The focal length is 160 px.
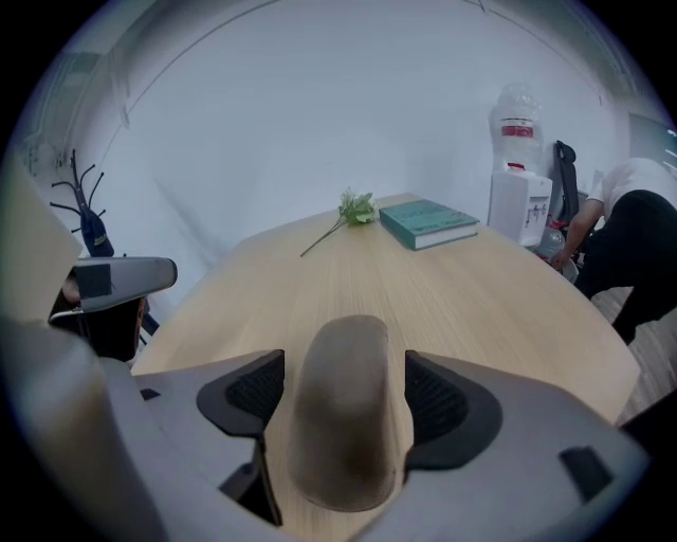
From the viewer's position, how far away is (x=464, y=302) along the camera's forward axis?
19.3 centimetres

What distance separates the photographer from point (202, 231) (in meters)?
0.986

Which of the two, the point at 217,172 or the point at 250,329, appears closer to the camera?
the point at 250,329

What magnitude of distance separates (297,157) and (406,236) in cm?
80.6

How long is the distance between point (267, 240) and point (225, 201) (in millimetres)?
541

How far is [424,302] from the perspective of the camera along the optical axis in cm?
21.6

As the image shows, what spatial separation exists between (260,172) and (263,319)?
92.8 cm

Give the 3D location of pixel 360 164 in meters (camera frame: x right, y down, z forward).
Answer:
(0.108, -0.609, 0.807)

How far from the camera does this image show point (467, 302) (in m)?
0.192

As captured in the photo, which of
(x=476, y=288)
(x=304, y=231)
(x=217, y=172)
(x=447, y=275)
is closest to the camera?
(x=476, y=288)

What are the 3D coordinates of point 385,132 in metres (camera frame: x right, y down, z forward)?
(0.247, -0.774, 0.711)

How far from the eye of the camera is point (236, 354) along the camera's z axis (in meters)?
0.215

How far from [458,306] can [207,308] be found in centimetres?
55.3

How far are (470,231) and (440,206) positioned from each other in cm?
14.9

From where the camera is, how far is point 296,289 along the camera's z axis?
1.058 feet

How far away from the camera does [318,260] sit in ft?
1.322

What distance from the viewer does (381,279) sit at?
0.282m

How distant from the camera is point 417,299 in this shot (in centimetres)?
22.5

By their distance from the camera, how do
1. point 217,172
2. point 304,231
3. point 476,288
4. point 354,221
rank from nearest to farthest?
point 476,288
point 354,221
point 304,231
point 217,172

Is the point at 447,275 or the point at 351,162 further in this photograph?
the point at 351,162

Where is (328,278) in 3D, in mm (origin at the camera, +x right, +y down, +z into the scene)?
(-26, 14, 327)

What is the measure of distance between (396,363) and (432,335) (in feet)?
0.224

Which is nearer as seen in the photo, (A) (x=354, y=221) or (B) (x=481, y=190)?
(A) (x=354, y=221)
